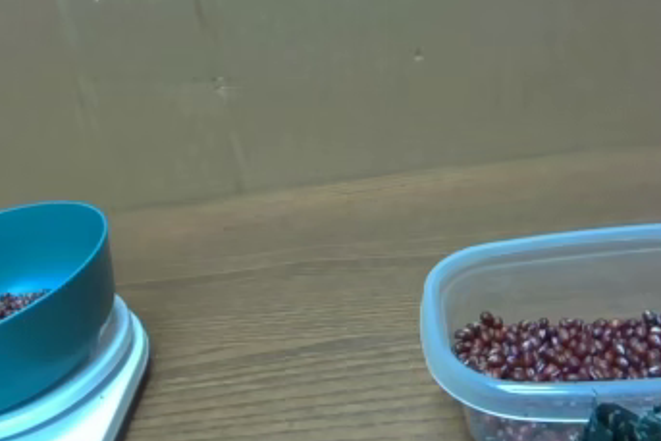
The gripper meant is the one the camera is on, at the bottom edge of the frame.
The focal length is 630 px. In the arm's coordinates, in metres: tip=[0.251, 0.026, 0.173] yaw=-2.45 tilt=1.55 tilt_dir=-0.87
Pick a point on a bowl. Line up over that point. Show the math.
Bowl: pixel (35, 247)
Where the gripper would land: below the image
Error right in the image ≈ -0.204 m
Error up in the image ≈ 0.320 m
Image right, in the arm's axes = (cos(yaw), sin(yaw)) = (cos(-2.45), sin(-2.45)) = (-0.770, -0.638)
Image up, in the arm's axes = (-sin(yaw), cos(yaw)) = (0.638, -0.770)
Move = error right × image right + error up × image up = -0.204 × (-0.770, -0.638) + 0.320 × (0.638, -0.770) = (0.361, -0.116) m
Target = tip + move = (0.251, 0.026) + (0.361, -0.116) = (0.612, -0.090) m
Length of the move = √(0.361² + (-0.116)²) = 0.379 m
Lined up before moving (within 0.02 m)? 0.379 ≥ 0.02, so no
